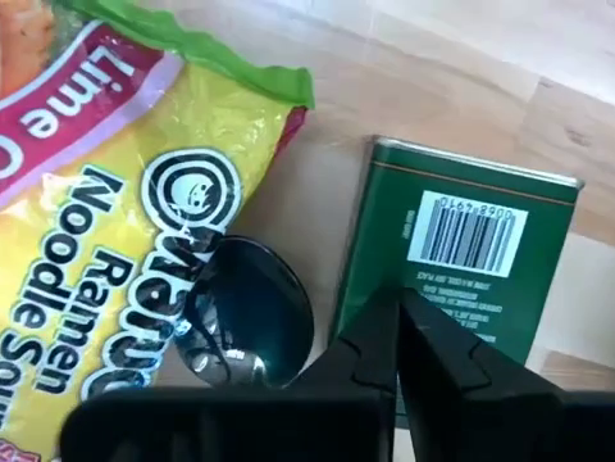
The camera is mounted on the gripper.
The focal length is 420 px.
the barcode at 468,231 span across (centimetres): 1.8
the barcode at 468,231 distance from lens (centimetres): 10.9
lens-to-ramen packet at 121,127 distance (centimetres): 9.6
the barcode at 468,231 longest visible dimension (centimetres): 2.9
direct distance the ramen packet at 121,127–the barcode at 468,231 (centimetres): 8.8
